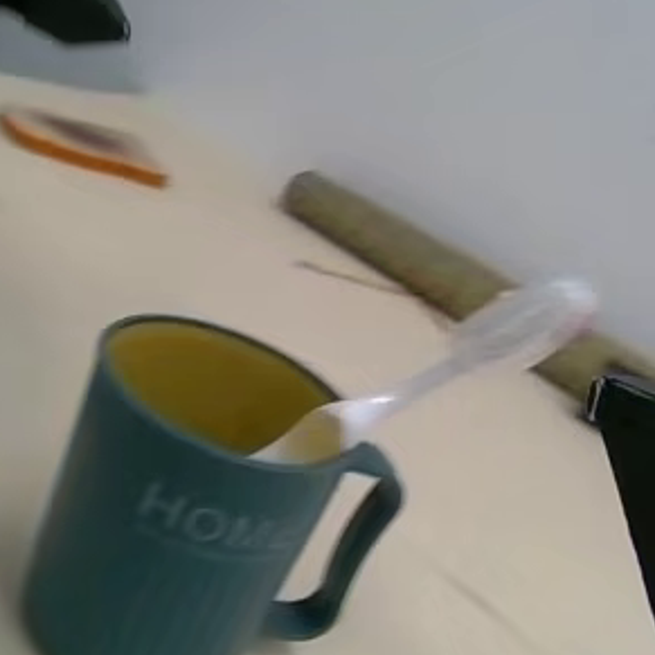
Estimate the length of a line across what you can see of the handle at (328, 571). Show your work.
Actual size: about 6.3 cm
Opposite edges: (294, 641), (386, 457)
Size in the image = sqrt((386 - 294)^2 + (641 - 457)^2) = 206 px
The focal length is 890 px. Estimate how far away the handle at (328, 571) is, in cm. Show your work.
Depth = focal length * actual size / size in the image = 890 * 6.3 / 206 = 27.2 cm
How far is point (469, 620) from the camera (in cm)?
35.1
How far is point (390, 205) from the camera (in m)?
0.845
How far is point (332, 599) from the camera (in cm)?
26.5
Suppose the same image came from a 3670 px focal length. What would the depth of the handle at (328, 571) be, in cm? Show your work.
Depth = focal length * actual size / size in the image = 3670 * 6.3 / 206 = 112.2 cm
